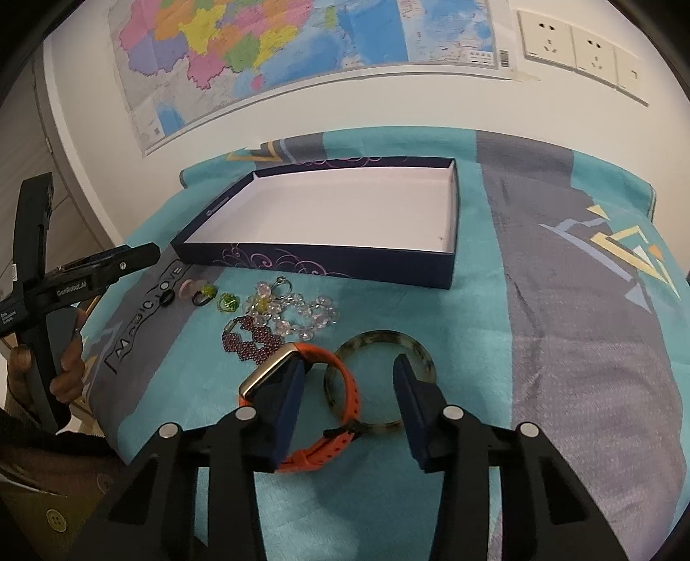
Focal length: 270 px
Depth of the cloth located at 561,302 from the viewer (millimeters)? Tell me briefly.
About 143 millimetres.
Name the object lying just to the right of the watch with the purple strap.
A bangle; the watch strap is orange
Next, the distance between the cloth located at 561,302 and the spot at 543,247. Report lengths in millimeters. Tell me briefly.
Roughly 64 millimetres.
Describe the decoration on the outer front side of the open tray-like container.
Pinkish-purple swirls on a dark background
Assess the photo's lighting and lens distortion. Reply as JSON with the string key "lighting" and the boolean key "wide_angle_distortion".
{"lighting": "moderate indoor light", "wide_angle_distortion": true}
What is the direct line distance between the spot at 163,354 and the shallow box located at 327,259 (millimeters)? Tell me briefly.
Roughly 164 millimetres in a straight line.
